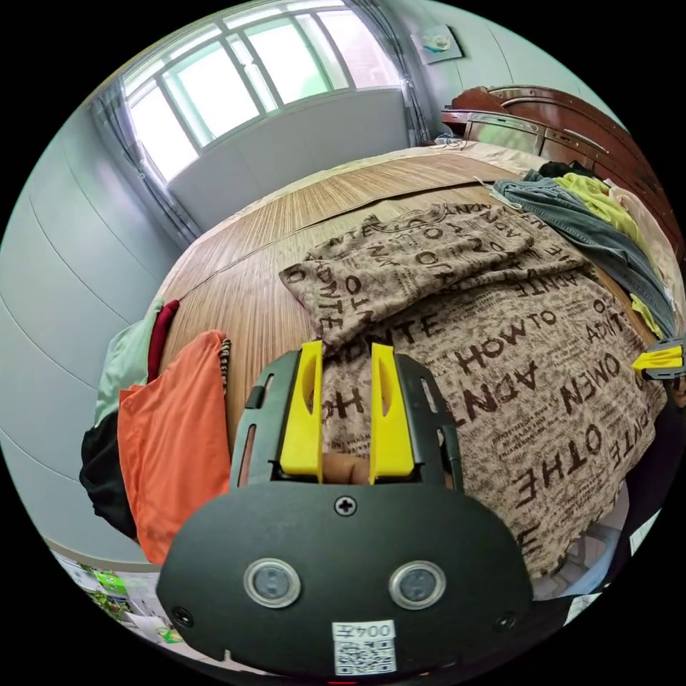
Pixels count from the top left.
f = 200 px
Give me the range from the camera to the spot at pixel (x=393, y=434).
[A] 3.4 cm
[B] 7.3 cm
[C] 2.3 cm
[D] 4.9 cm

[B] 7.3 cm

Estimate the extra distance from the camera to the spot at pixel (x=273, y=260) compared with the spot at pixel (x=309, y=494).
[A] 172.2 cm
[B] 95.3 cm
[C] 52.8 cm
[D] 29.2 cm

[C] 52.8 cm

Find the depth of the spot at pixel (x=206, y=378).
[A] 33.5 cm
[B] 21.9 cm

[A] 33.5 cm

